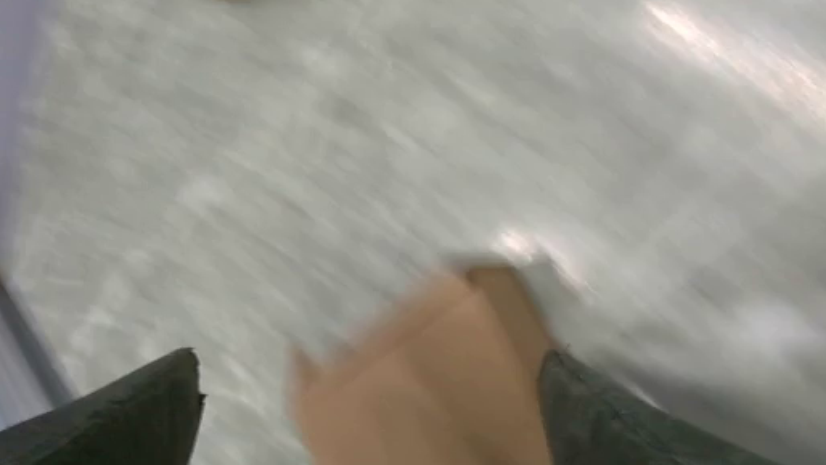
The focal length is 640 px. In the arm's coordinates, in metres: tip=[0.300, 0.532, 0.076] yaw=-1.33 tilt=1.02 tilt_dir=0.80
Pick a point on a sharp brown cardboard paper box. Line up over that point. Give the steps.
Sharp brown cardboard paper box: pixel (420, 427)
Spot straight below the gripper: (427, 353)
Offset right in the picture: about -0.005 m
Offset up in the picture: about -0.020 m
Picture right, in the arm's axes = (cos(yaw), sin(yaw)) = (cos(-1.33), sin(-1.33)) = (0.238, -0.971)
Picture up, in the arm's axes = (-sin(yaw), cos(yaw)) = (0.971, 0.238)
Move = offset right * picture right + offset up * picture up = -0.005 * (0.238, -0.971) + (-0.020) * (0.971, 0.238) = (-0.021, 0.000) m
Goal = tip + move = (0.300, 0.532) + (-0.021, 0.000) = (0.279, 0.532) m
Length of the move = sqrt((-0.021)^2 + 0.000^2) = 0.021 m
Lined up before moving (within 0.02 m)? 0.021 >= 0.02, so no
